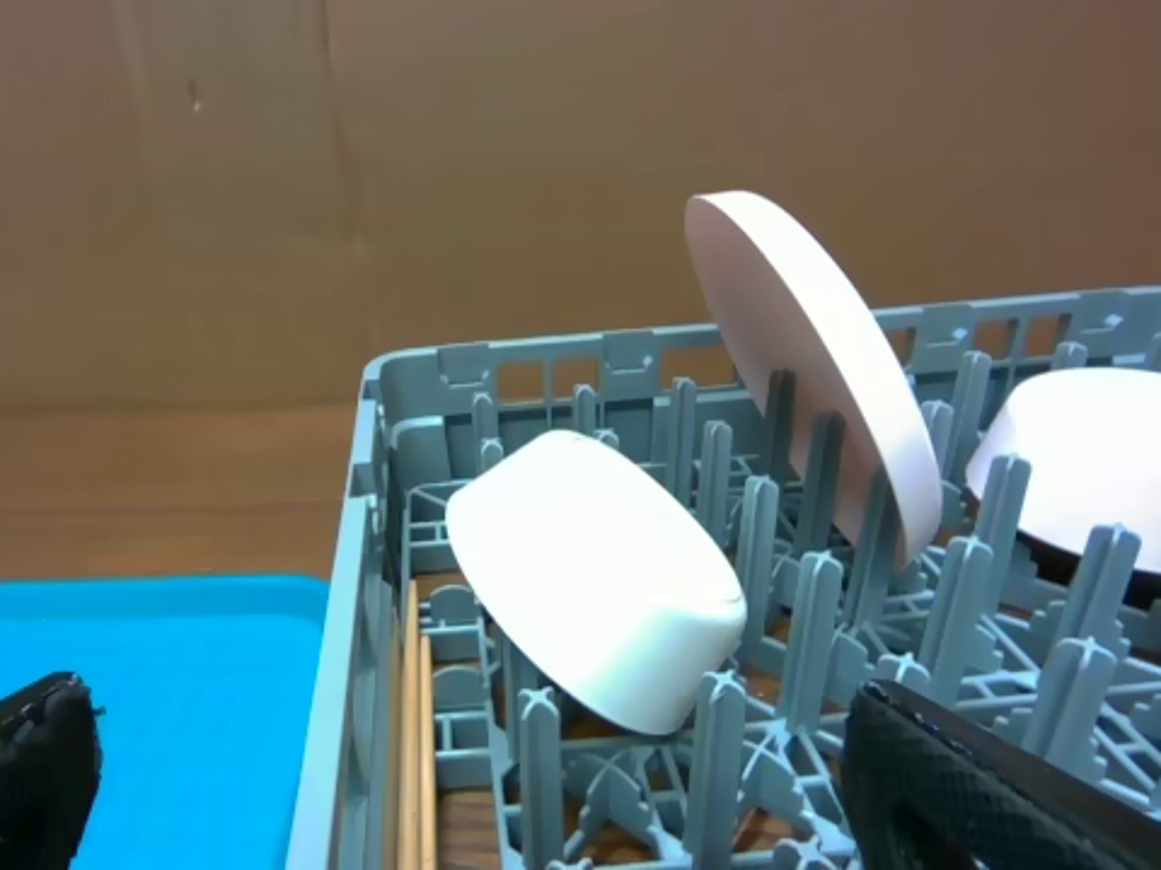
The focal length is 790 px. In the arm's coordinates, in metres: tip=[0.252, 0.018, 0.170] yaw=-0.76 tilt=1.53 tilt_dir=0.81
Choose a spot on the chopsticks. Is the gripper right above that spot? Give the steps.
Chopsticks: pixel (422, 750)
Going straight down, the gripper lands: below the image
Gap right in the image ≈ -0.027 m
Gap up in the image ≈ 0.134 m
Image right, in the arm's axes = (cos(yaw), sin(yaw)) = (cos(-0.76), sin(-0.76)) = (0.725, -0.689)
Image up, in the arm's axes = (-sin(yaw), cos(yaw)) = (0.689, 0.725)
Move = gap right × image right + gap up × image up = -0.027 × (0.725, -0.689) + 0.134 × (0.689, 0.725) = (0.073, 0.116) m
Target = tip + move = (0.252, 0.018) + (0.073, 0.116) = (0.325, 0.134) m
Length of the move = √(0.073² + 0.116²) = 0.137 m
Lined up (within 0.02 m)? 0.137 ≥ 0.02, so no
